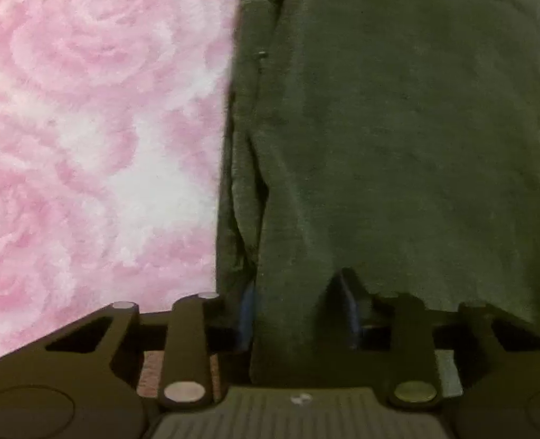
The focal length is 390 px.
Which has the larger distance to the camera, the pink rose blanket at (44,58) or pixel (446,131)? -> Farther: pixel (446,131)
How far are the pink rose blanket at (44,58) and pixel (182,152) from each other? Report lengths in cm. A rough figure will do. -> It's about 8 cm.
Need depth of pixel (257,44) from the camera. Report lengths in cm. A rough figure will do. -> I'd estimate 17 cm.
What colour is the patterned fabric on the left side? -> Pink and white
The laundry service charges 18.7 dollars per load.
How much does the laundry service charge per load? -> The laundry service charges 18.7 dollars per load.
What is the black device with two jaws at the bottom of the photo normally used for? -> Gripping and picking things up
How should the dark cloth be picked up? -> Pinch a fold gently and lift slowly
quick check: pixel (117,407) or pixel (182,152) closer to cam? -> That's pixel (117,407).
